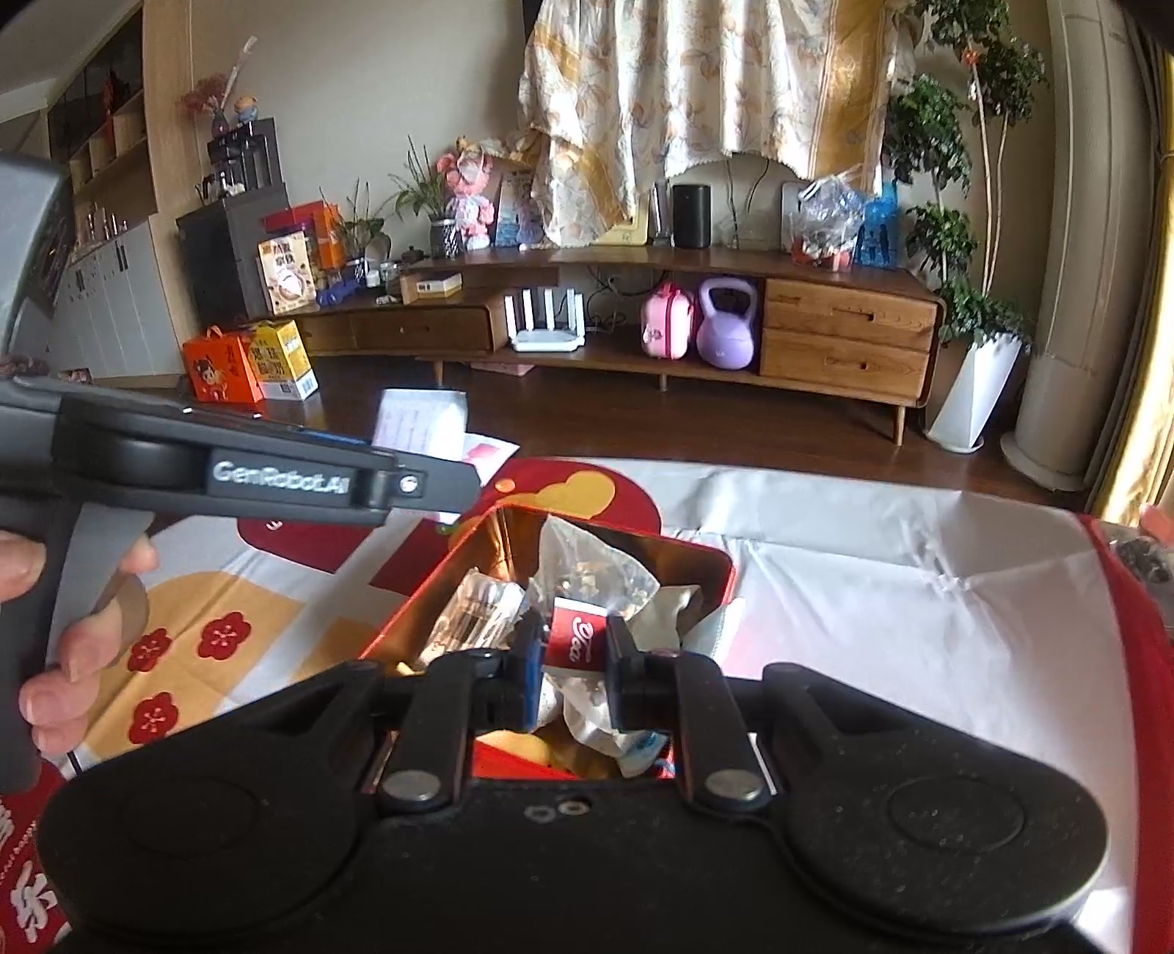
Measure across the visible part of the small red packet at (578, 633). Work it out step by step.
Actual size ≈ 1.8 cm
Endpoints: (573, 673), (583, 602)
Size in pixels = sqrt((583 - 573)^2 + (673 - 602)^2) = 72 px
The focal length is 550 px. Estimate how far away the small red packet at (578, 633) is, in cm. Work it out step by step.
Distance from the camera = focal length * actual size / size in pixels = 550 * 1.8 / 72 = 13.8 cm
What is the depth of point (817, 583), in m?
0.394
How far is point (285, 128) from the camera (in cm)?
174.2
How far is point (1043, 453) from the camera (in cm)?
122.2
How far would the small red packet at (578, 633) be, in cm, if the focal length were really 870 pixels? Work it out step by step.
Distance from the camera = focal length * actual size / size in pixels = 870 * 1.8 / 72 = 21.8 cm
